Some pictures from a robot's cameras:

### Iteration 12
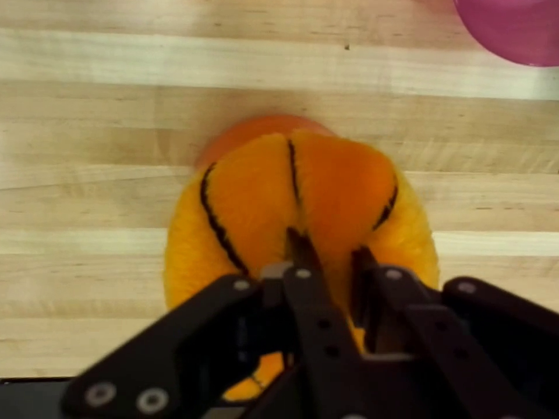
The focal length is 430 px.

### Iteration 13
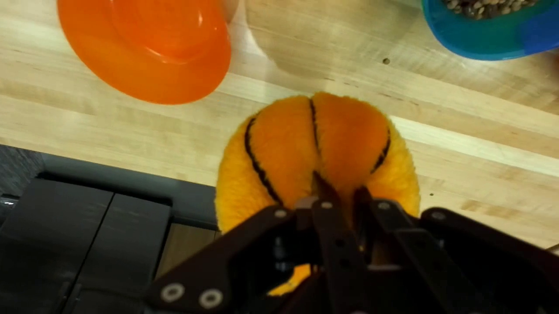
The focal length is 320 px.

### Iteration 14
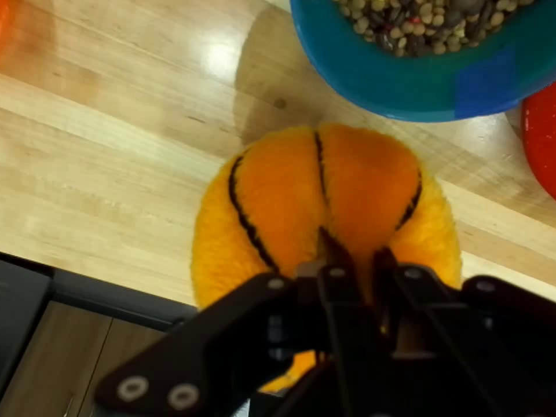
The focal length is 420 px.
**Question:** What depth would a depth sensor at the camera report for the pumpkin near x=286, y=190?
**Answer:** About 0.159 meters

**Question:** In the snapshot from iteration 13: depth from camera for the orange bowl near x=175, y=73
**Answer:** About 0.287 meters

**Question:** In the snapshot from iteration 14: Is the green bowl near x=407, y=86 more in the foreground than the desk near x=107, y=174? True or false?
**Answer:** True

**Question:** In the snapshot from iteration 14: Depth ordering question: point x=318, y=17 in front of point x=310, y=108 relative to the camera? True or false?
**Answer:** True

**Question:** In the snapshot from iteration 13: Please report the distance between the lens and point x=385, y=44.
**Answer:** About 0.274 meters

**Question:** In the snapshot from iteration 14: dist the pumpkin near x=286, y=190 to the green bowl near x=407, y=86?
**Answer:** About 0.079 meters

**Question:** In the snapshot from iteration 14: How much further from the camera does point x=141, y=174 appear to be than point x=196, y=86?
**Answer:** About 0.055 meters

